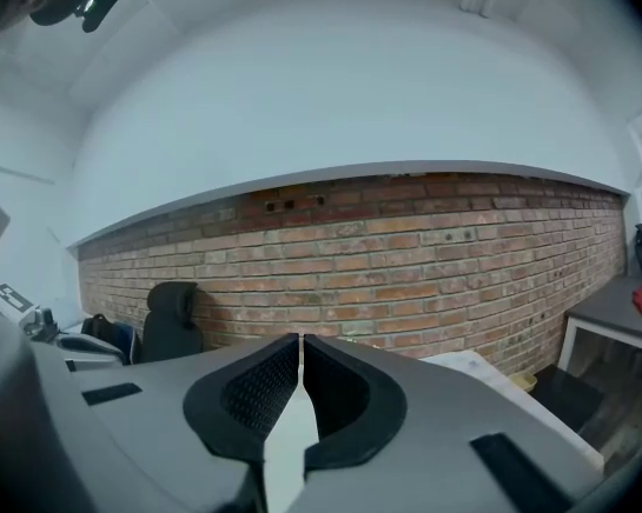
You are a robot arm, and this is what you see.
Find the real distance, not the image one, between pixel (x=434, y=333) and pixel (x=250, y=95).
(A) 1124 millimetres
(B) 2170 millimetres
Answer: A
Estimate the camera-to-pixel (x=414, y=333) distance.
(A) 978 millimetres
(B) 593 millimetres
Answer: B
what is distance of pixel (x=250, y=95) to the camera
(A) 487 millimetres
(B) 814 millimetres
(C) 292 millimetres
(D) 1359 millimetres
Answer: A
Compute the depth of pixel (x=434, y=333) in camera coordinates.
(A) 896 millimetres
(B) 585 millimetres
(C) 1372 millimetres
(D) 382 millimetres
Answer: B
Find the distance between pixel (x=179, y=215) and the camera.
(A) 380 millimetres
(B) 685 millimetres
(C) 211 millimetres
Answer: B
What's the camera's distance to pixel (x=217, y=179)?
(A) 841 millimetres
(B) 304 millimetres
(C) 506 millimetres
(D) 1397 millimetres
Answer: C
